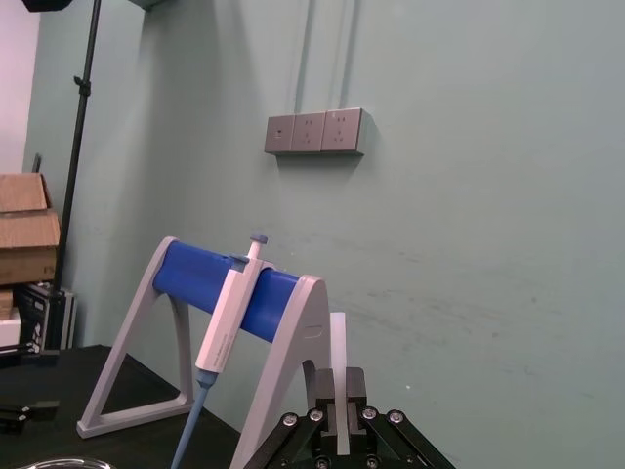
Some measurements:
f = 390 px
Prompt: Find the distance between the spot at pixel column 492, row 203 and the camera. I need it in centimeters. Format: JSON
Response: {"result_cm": 63.7}

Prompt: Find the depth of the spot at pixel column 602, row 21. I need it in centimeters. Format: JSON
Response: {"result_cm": 56.5}

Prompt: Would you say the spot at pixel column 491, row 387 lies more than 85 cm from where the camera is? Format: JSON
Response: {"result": false}

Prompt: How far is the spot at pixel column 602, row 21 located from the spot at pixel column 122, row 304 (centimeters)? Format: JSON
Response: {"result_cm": 147.6}

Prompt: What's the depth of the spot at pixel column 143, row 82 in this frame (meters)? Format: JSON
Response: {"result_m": 1.382}

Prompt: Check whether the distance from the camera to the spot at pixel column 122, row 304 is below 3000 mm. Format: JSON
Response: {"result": true}

